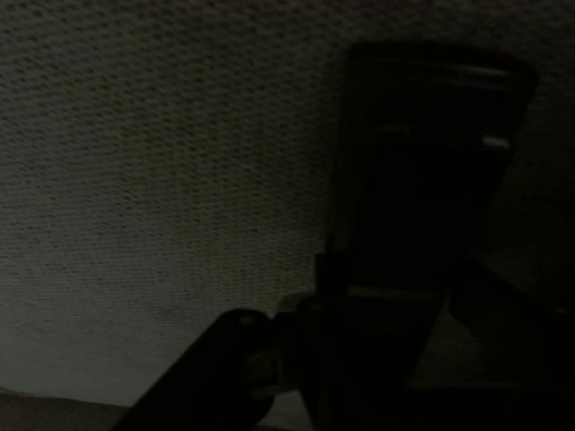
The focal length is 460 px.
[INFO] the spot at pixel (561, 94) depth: 121 mm.
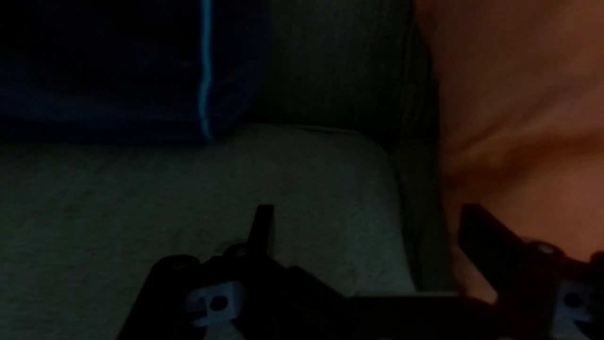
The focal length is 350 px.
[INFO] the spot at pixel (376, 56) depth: 338 mm.
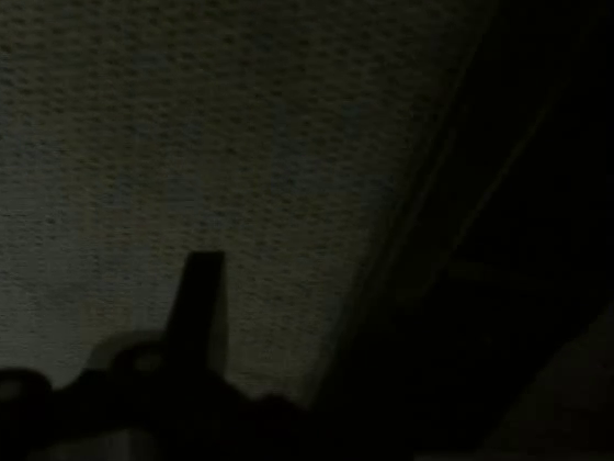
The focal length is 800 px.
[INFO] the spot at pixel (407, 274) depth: 181 mm.
